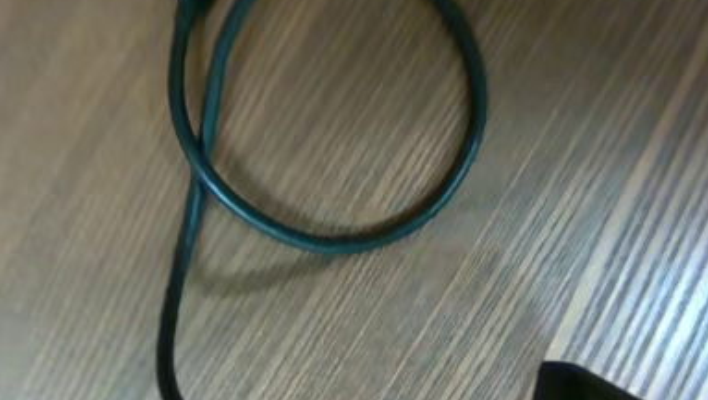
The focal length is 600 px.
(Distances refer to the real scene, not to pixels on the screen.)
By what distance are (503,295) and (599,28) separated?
0.325 feet

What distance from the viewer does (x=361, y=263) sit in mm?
208

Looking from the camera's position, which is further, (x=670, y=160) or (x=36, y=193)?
(x=670, y=160)

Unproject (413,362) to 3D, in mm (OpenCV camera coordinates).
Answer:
(19, 54, 208)

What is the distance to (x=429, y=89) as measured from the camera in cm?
21.5

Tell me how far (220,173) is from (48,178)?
0.062 metres

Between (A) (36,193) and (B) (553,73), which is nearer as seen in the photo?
(A) (36,193)

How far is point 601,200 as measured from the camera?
8.57 inches

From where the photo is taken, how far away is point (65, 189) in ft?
0.656

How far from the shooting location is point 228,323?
202mm

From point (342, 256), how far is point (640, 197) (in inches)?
4.03

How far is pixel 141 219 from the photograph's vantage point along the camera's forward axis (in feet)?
0.662

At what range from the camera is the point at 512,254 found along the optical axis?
214 mm

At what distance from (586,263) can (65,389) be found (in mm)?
182

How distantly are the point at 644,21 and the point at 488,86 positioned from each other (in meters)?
0.059

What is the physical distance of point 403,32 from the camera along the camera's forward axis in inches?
8.49

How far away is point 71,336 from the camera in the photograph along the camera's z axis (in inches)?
7.75

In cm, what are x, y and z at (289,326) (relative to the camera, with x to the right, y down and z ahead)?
(-2.2, 4.3, 20.4)

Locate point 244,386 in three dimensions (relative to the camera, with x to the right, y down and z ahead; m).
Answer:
(-0.037, 0.063, 0.202)

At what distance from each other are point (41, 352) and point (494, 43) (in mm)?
192
